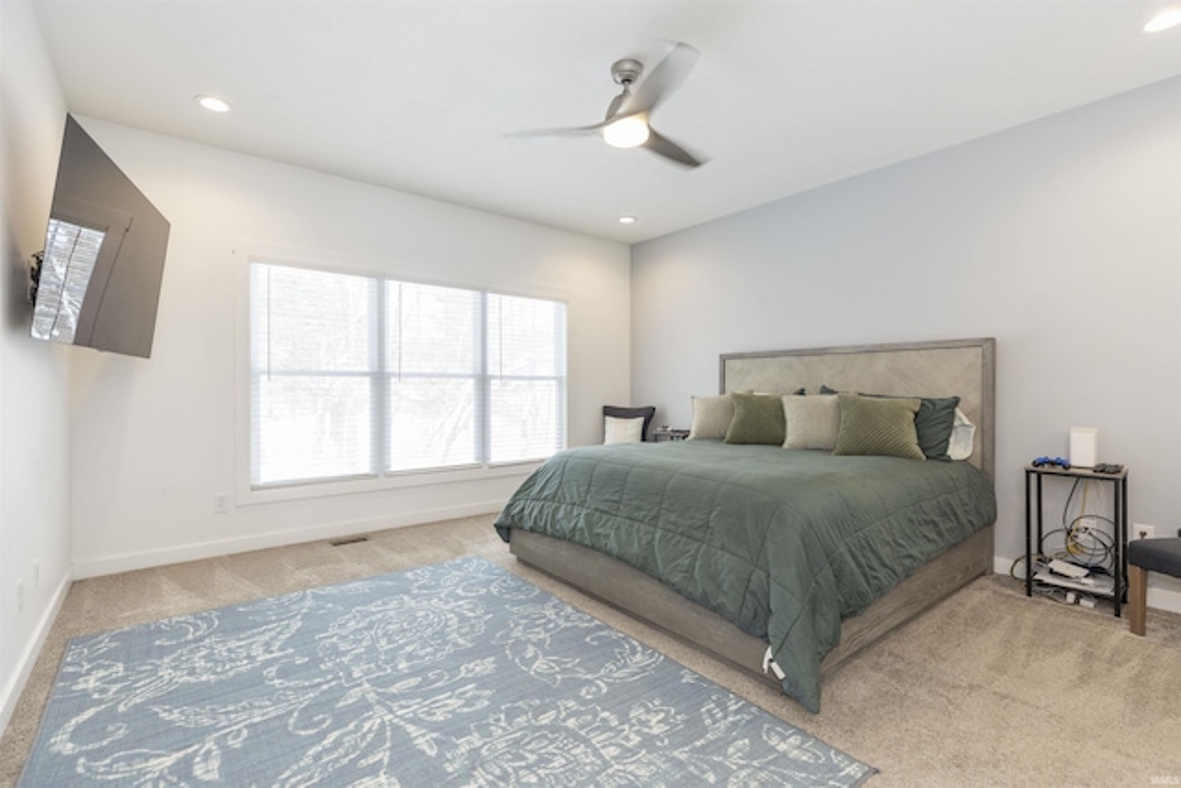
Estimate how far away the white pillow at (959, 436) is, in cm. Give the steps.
Opposite edges: (961, 409), (952, 460)
Real size ~ 32.1 cm
Size in the image = sqrt((961 - 952)**2 + (460 - 409)**2) = 52 px
Focal length ~ 550 px
Distance = focal length * real size / size in the image = 550 * 32.1 / 52 = 339.5 cm
